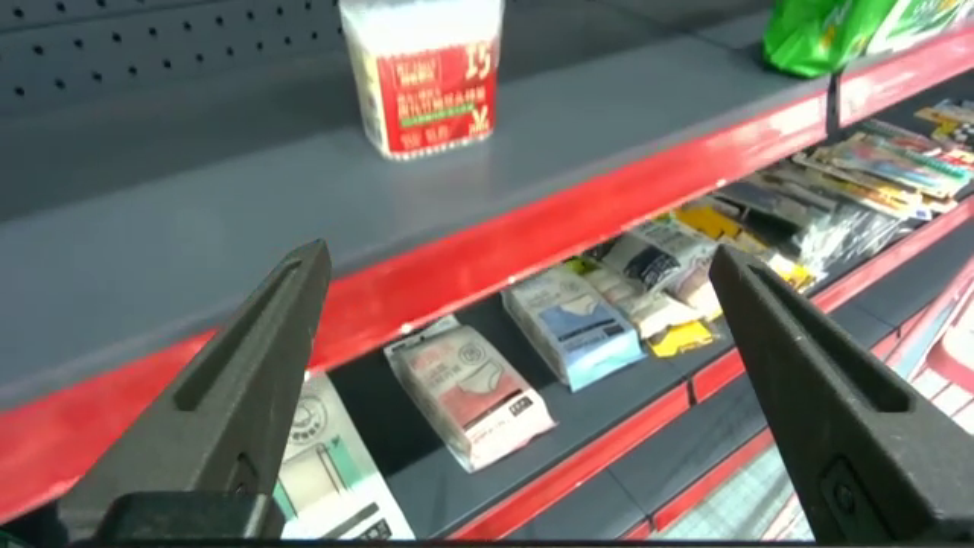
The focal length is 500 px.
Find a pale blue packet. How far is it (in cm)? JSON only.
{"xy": [580, 332], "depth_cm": 70.6}
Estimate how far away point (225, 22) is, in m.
0.446
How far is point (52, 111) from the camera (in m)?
0.413
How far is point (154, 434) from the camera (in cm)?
7.7
